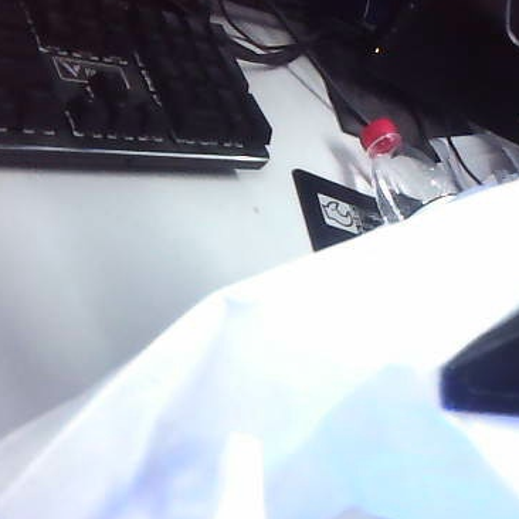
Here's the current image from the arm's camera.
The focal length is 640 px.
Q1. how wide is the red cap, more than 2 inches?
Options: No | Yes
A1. No

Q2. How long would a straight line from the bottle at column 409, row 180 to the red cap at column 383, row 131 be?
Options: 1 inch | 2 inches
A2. 2 inches

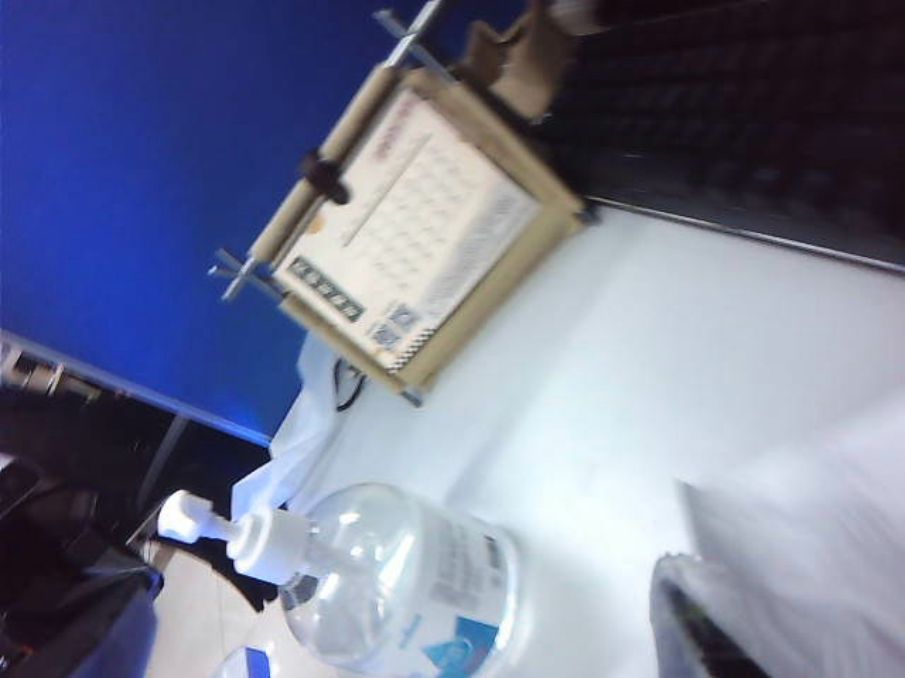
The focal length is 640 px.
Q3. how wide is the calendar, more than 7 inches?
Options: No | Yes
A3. No

